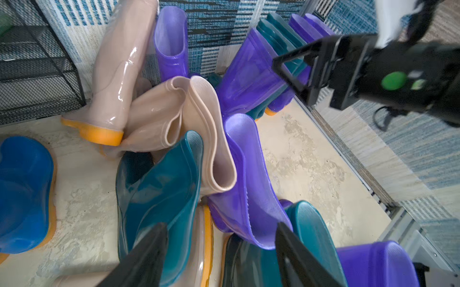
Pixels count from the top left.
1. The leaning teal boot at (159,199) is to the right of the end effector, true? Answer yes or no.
no
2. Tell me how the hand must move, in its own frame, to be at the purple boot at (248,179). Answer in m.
right 0.033 m, down 0.045 m, forward 0.096 m
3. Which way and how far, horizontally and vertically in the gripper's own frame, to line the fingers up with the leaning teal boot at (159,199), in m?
left 0.099 m, down 0.106 m
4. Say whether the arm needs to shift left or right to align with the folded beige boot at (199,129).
left
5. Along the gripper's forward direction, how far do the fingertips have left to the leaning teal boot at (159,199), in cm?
12.4 cm
